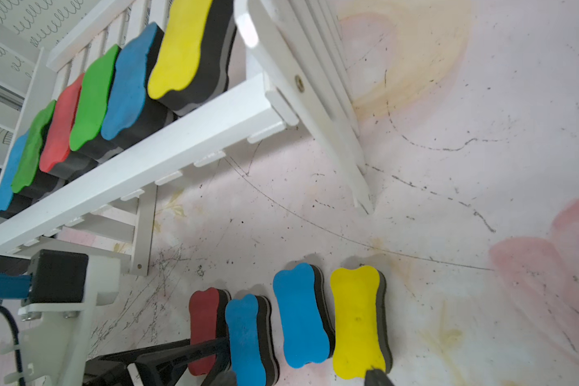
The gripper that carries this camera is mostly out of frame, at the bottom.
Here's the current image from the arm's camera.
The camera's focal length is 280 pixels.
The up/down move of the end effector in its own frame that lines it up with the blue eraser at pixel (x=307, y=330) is 6.9 cm down.
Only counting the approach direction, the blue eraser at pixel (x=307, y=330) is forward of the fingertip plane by 9.2 cm.
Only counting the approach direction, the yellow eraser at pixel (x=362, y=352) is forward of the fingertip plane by 6.8 cm.
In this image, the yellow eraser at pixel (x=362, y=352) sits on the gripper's right.
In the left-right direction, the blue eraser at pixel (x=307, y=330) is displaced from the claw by 0.7 cm to the right.
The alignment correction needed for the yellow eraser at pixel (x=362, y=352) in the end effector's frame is 4.3 cm to the right and 6.4 cm down.
